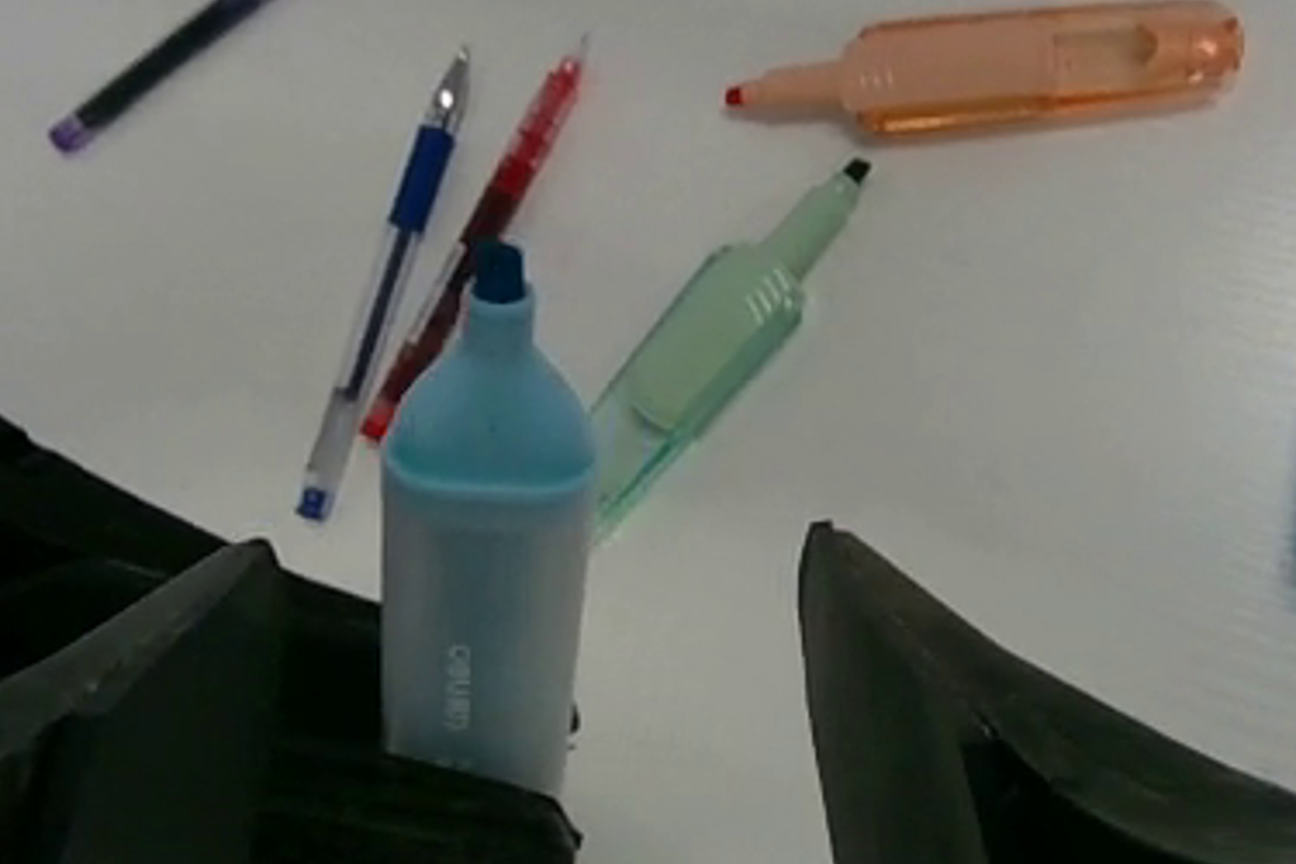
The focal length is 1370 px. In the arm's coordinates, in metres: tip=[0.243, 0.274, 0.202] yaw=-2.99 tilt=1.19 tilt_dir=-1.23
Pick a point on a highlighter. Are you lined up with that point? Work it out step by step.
Highlighter: at (914, 77)
Going straight down, the gripper lands at: (539, 567)
Offset right in the picture ≈ 0.016 m
Offset up in the picture ≈ 0.133 m
Picture right, in the arm's axes = (cos(yaw), sin(yaw)) = (cos(-2.99), sin(-2.99)) = (-0.989, -0.151)
Picture up, in the arm's axes = (-sin(yaw), cos(yaw)) = (0.151, -0.989)
Move = offset right × picture right + offset up × picture up = 0.016 × (-0.989, -0.151) + 0.133 × (0.151, -0.989) = (0.004, -0.134) m
Goal = tip + move = (0.243, 0.274) + (0.004, -0.134) = (0.247, 0.140) m
Length of the move = √(0.004² + (-0.134)²) = 0.134 m
Lined up (within 0.02 m)? 0.134 ≥ 0.02, so no
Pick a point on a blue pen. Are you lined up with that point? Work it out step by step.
Blue pen: at (430, 146)
Going straight down, the gripper lands at: (539, 567)
Offset right in the picture ≈ -0.116 m
Offset up in the picture ≈ 0.145 m
Picture right, in the arm's axes = (cos(yaw), sin(yaw)) = (cos(-2.99), sin(-2.99)) = (-0.989, -0.151)
Picture up, in the arm's axes = (-sin(yaw), cos(yaw)) = (0.151, -0.989)
Move = offset right × picture right + offset up × picture up = -0.116 × (-0.989, -0.151) + 0.145 × (0.151, -0.989) = (0.137, -0.126) m
Goal = tip + move = (0.243, 0.274) + (0.137, -0.126) = (0.380, 0.148) m
Length of the move = √(0.137² + (-0.126)²) = 0.186 m
Lined up (within 0.02 m)? 0.186 ≥ 0.02, so no
